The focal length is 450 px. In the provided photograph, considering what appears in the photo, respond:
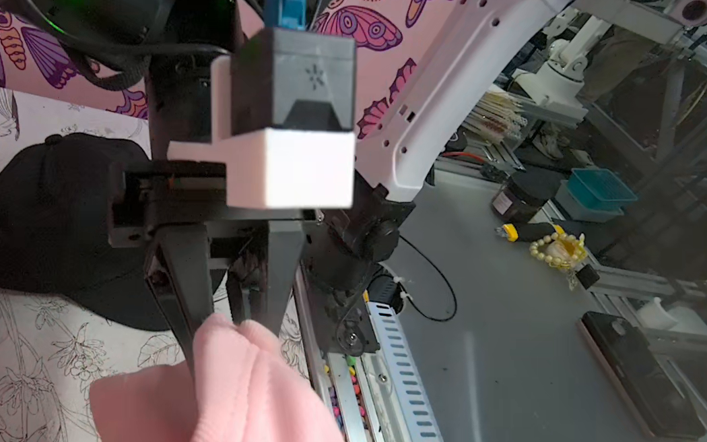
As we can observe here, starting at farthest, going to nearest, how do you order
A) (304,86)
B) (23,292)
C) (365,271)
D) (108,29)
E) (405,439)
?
(365,271) → (405,439) → (23,292) → (108,29) → (304,86)

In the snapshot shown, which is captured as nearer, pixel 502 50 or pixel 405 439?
pixel 502 50

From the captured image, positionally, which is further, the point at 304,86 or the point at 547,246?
the point at 547,246

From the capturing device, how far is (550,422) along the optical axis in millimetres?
563

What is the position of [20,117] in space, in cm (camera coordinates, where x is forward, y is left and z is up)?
(51.3, 41.9, 12.5)

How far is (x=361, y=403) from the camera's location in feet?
1.512

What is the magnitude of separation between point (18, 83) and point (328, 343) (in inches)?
21.75

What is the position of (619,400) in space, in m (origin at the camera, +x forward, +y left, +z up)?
(0.648, -0.329, -0.220)

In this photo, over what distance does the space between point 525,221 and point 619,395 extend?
0.283m

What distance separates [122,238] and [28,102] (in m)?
0.492

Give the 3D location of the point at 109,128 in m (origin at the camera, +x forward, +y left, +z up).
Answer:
(0.576, 0.332, 0.119)

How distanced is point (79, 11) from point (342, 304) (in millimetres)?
397

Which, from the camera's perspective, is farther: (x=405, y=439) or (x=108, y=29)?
(x=405, y=439)

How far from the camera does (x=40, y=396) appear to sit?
309mm

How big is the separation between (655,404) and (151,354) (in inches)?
24.44

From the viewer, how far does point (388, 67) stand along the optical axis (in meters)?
0.736

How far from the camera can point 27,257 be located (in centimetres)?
33.9

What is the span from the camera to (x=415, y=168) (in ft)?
1.484

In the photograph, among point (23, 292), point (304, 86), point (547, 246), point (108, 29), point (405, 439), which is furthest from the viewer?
point (547, 246)

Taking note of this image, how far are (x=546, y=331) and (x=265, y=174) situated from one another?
0.645 m

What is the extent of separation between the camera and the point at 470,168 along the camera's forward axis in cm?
95.7

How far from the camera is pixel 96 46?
7.01 inches

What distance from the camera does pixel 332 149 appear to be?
13.4 cm
